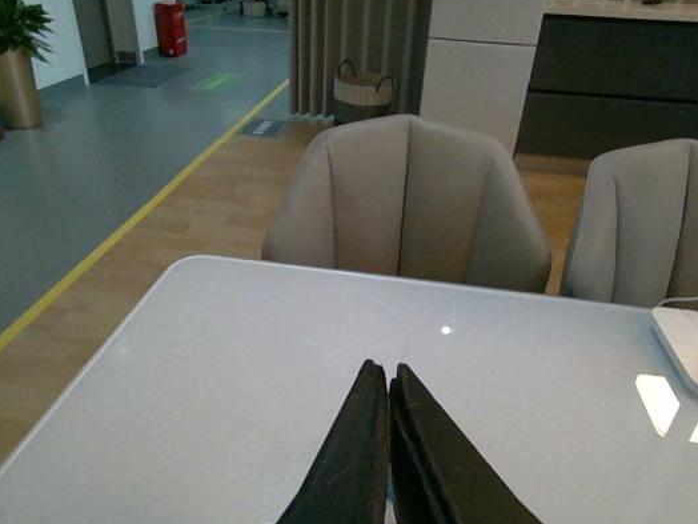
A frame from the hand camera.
Compare pixel (173, 296) with pixel (85, 388): which one is closer to the camera? Pixel (85, 388)
